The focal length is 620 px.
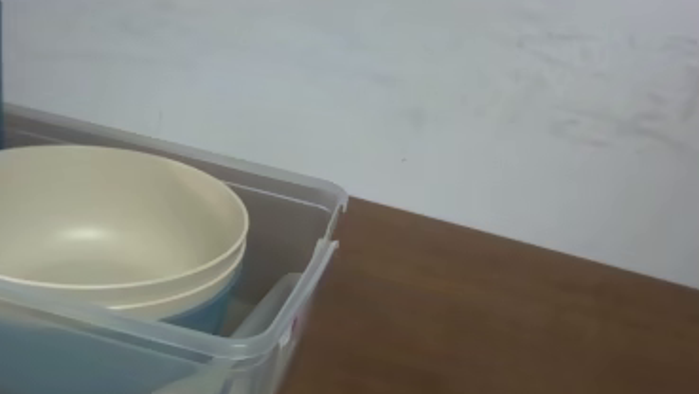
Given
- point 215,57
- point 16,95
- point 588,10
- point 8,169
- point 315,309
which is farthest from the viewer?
point 16,95

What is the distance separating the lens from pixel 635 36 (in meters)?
0.542

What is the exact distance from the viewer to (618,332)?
49.2 cm

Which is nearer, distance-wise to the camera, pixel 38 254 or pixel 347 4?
pixel 38 254

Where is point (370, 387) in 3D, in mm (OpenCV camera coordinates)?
(13, 117, 371)

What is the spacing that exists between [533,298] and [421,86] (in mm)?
224

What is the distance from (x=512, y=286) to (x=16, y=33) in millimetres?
589

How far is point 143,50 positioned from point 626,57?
0.468 meters

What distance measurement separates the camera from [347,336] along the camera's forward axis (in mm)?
414

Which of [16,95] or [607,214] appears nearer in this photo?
[607,214]

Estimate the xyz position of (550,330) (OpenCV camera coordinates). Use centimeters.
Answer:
(15.5, 10.4, 47.5)

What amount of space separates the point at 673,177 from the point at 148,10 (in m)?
0.532

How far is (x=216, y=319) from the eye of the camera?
0.335m

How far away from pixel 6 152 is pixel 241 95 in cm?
30.4

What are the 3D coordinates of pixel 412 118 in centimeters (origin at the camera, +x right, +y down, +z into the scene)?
(6.0, -7.5, 61.1)

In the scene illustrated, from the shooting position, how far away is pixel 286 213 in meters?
0.398

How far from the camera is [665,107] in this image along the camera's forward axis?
55.5 cm

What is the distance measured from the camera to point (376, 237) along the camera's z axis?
566mm

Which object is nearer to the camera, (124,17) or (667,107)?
(667,107)

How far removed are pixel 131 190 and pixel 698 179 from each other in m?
0.489

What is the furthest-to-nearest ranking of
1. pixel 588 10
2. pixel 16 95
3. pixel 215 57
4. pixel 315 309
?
pixel 16 95 > pixel 215 57 > pixel 588 10 > pixel 315 309

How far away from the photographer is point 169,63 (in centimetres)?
65.0

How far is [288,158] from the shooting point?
0.655 meters
